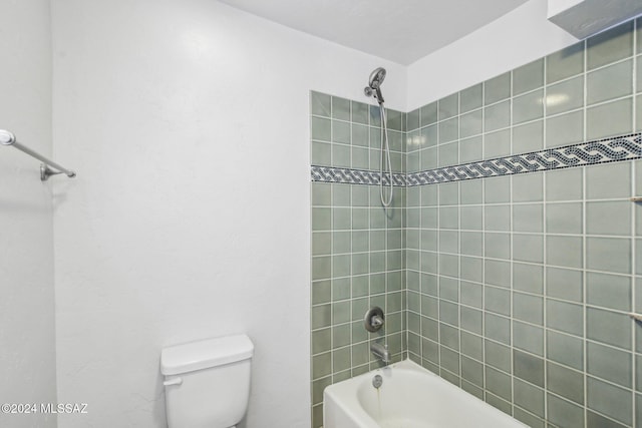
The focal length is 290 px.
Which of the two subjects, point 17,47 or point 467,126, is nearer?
point 17,47

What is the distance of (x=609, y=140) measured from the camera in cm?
112

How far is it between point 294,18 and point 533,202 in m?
1.51

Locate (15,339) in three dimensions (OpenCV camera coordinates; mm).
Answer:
(-849, 349, 808)

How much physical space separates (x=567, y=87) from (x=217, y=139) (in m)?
1.58

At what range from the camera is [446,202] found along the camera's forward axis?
5.79 feet

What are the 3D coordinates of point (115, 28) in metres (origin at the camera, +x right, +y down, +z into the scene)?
(-0.86, -0.78, 1.22)

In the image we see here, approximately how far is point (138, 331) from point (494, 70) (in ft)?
7.01

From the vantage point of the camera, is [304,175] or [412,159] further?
[412,159]

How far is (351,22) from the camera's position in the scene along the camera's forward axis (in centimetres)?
156

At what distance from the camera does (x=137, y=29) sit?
1258 millimetres

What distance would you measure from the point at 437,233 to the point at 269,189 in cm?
107

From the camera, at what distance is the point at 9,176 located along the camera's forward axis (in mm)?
812

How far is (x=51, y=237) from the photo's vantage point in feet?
3.65

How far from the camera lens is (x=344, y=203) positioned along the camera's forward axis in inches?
69.5

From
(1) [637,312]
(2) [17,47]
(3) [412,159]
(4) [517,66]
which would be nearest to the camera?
(2) [17,47]

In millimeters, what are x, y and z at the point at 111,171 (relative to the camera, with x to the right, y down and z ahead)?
(-879, -177, 1221)

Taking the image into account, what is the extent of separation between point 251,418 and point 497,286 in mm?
1443

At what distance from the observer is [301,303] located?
5.41 feet

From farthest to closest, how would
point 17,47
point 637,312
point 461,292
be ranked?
point 461,292 → point 637,312 → point 17,47

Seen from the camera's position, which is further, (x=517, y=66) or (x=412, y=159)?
(x=412, y=159)

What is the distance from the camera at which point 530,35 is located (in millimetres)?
1381

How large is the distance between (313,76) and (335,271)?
114 cm
